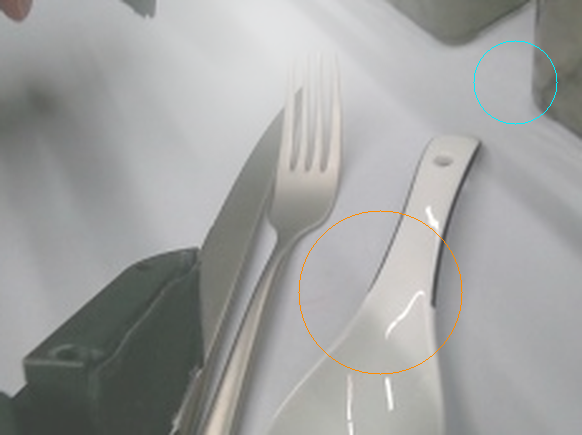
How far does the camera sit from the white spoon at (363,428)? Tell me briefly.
Around 0.131 metres.
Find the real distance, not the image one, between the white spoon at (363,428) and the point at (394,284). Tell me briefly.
It's about 0.038 metres.
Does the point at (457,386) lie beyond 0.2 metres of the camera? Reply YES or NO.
NO
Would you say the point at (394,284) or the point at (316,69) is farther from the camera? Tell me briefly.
The point at (316,69) is the farther one.
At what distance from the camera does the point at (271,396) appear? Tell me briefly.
It's roughly 0.153 metres from the lens.
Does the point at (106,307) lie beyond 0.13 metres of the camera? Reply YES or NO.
NO
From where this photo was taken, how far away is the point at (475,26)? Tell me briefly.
Maybe 0.207 metres.
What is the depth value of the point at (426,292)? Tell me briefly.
0.141 metres, roughly.
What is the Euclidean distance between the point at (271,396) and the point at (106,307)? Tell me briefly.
~0.090 metres
